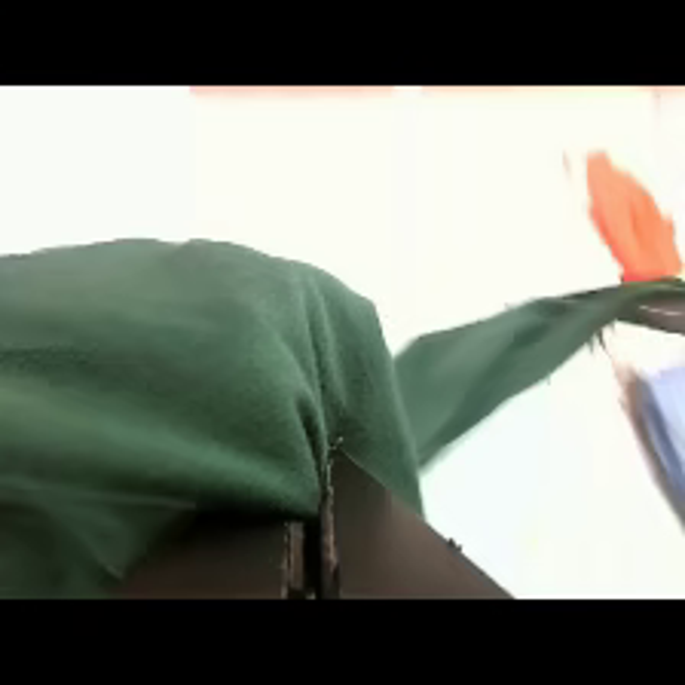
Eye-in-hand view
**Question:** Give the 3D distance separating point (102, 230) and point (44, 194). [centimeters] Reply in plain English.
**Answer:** Taking depth into account, point (102, 230) and point (44, 194) are 5.1 centimeters apart.

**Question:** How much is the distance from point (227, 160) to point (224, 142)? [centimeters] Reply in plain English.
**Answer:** distance from point (227, 160) to point (224, 142) is roughly 2.2 centimeters

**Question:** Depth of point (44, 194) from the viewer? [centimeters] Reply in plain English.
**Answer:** Point (44, 194) has a depth from the camera of 57.6 centimeters.

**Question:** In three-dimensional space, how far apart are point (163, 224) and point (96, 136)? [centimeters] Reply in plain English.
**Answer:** As the crow flies, point (163, 224) to point (96, 136) is 9.6 centimeters.

